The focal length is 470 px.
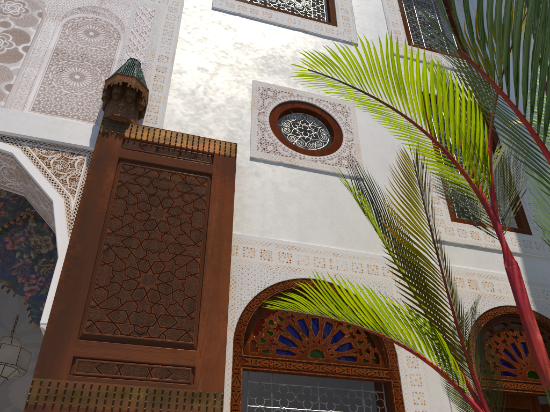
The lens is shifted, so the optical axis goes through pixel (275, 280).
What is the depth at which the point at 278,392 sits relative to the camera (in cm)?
407

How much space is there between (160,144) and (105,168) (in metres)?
0.26

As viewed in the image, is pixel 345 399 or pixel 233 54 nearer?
pixel 233 54

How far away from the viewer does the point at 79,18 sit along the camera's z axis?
7.67 feet

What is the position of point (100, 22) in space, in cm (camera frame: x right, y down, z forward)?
(-88, -130, 236)

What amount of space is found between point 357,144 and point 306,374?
1.29 metres

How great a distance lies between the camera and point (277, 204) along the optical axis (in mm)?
2069

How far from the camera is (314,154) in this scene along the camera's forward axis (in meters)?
2.29

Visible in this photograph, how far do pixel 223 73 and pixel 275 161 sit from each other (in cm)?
62

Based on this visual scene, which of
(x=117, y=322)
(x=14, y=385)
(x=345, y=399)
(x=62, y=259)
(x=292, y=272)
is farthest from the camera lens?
(x=345, y=399)

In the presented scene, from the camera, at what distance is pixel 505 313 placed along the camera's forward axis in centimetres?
210

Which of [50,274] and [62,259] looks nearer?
[62,259]

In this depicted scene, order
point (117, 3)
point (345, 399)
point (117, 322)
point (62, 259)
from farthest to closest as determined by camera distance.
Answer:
1. point (345, 399)
2. point (117, 3)
3. point (62, 259)
4. point (117, 322)

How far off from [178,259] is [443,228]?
1289 mm

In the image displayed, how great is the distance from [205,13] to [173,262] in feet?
5.59

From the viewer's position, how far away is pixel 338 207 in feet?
7.07

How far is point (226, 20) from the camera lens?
8.72 feet

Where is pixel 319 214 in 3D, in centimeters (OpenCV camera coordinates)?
(20, -29, 210)

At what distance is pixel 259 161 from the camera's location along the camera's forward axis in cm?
217

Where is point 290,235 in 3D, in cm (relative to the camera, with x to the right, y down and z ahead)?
(7, -19, 200)

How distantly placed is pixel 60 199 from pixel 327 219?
1.10 meters

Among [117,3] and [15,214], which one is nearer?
[15,214]

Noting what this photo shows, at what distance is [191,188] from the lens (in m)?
1.91
